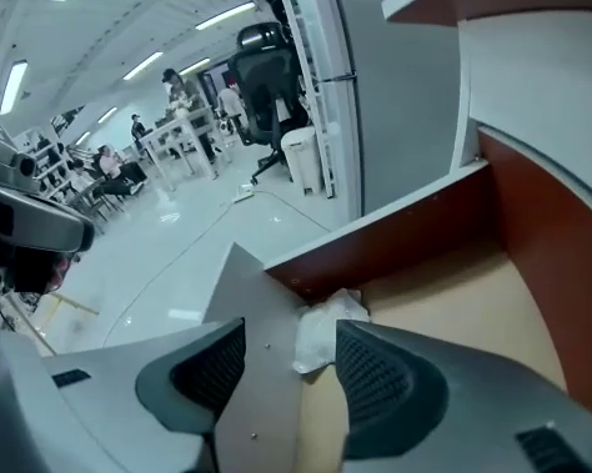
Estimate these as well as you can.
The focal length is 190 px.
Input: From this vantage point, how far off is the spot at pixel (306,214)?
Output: Its depth is about 1206 millimeters.
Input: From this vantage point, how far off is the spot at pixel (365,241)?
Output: Its depth is about 193 millimeters.
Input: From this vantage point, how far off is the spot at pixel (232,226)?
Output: Its depth is about 1322 millimeters.
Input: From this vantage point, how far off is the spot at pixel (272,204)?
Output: Its depth is about 1396 millimeters.
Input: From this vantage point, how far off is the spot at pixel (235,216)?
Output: Its depth is about 1403 millimeters.
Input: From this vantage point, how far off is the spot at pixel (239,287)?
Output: Its depth is about 210 millimeters.
